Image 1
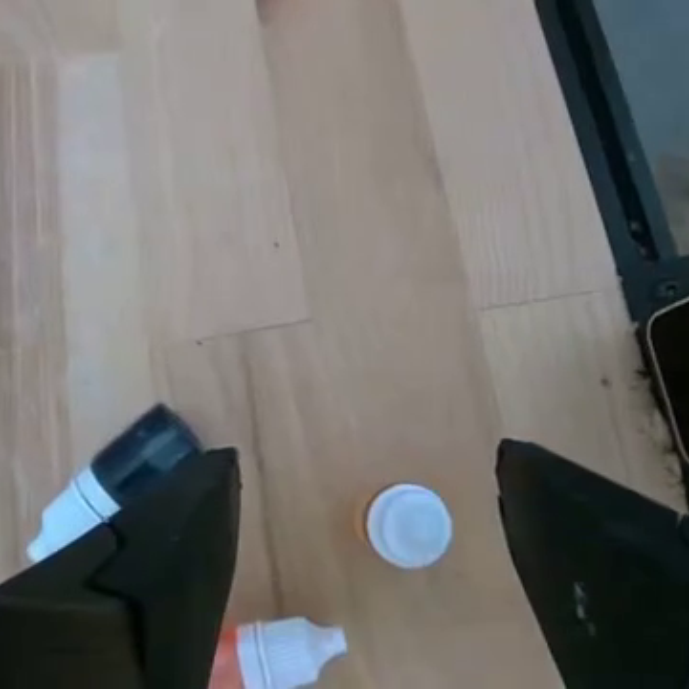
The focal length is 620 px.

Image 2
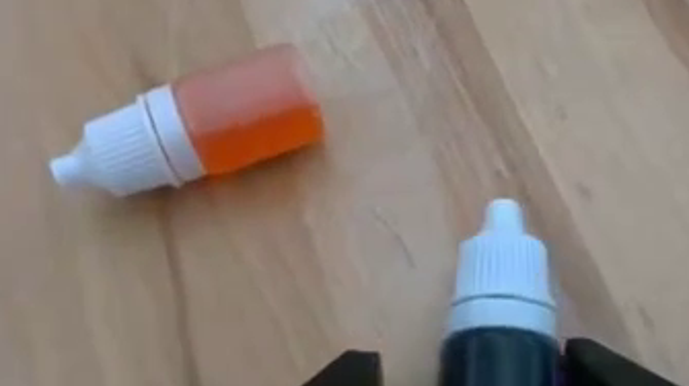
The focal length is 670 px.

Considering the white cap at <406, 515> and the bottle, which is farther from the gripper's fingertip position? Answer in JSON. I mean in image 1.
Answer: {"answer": "bottle"}
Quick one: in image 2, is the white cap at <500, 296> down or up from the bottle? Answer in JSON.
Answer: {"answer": "down"}
